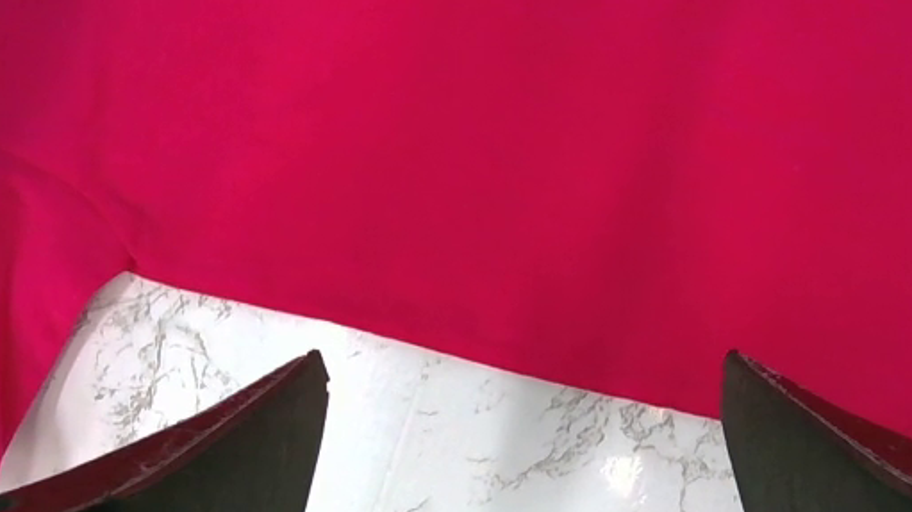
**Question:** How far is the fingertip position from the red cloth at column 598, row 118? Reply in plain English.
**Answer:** The gap between the jaw tips and the red cloth at column 598, row 118 is about 5.6 inches.

